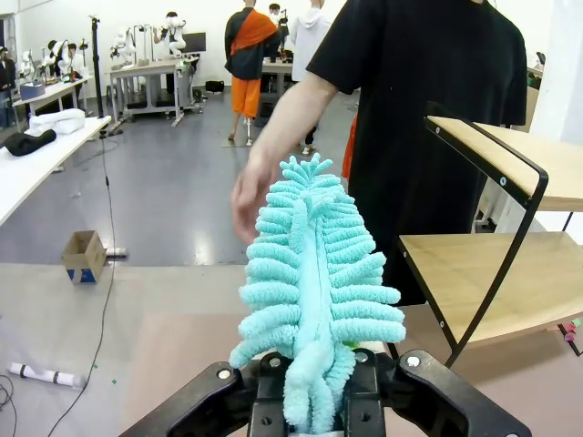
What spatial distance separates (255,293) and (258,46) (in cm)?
350.2

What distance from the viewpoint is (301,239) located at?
141 millimetres

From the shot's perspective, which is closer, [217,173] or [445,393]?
[445,393]

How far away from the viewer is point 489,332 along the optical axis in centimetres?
31.0

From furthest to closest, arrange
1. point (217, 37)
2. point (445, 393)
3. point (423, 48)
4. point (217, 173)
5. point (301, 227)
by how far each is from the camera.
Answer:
point (217, 37)
point (217, 173)
point (423, 48)
point (301, 227)
point (445, 393)

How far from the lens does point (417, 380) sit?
0.285 ft

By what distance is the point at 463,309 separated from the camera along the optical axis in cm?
34.0

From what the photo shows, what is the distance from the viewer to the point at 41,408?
3.289 feet

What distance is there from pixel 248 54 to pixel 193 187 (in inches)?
59.49

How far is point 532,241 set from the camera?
0.46 meters

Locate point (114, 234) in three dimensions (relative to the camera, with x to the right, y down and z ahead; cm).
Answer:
(-127.2, 7.7, 212.5)

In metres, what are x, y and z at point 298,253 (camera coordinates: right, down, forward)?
(0.002, 0.012, 0.135)

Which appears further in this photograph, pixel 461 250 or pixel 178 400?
pixel 461 250

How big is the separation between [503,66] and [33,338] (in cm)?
219.2

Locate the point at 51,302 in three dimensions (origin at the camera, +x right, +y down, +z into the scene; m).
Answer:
(-1.405, 0.461, 1.523)

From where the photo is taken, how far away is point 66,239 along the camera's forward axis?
2.02m

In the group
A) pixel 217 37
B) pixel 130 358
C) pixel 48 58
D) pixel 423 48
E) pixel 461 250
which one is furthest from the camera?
pixel 217 37

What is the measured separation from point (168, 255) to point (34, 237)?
1220mm

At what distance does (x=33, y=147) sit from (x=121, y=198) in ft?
4.72

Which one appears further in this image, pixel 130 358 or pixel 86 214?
pixel 86 214

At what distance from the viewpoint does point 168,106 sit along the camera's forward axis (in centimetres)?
427.9

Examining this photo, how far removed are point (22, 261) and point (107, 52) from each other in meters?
4.58

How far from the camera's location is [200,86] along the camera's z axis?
559.4 centimetres
